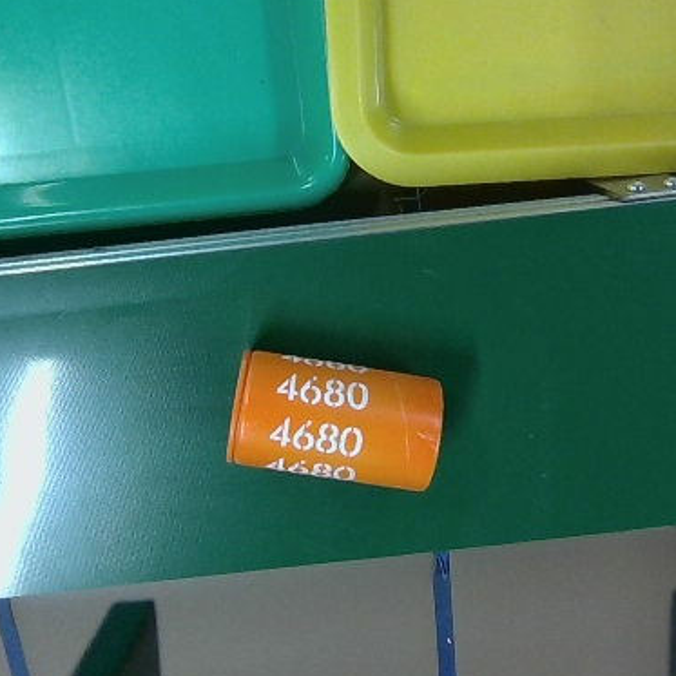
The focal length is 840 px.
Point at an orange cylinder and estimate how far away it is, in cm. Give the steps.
Pixel: (328, 419)
Endpoints: (233, 406), (440, 435)
Size in the image = sqrt((440 - 233)^2 + (435 - 406)^2) = 209 px
Physical size: about 8.2 cm
Distance from the camera = focal length * physical size / size in the image = 840 * 8.2 / 209 = 33.0 cm
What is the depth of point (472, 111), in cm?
38.6
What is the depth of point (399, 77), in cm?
38.0
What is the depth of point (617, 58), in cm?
38.1
